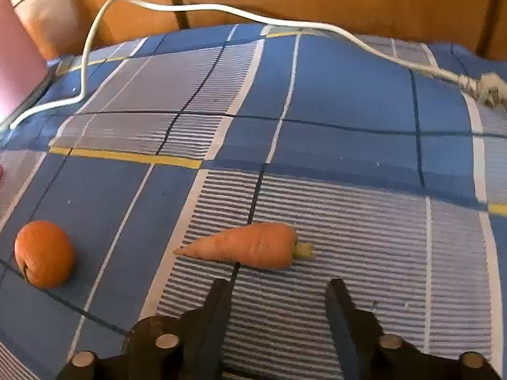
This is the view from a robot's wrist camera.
### Which side of the image would the orange at (45, 255) move toward on its way to the blue checked cloth at (480, 230), the left or the right?
right

### If the robot picked up the orange at (45, 255), would it need to carry it left or right to reach the carrot?
right

### Quick one: the carrot wider than 4 centimeters? Reply YES or NO.
NO

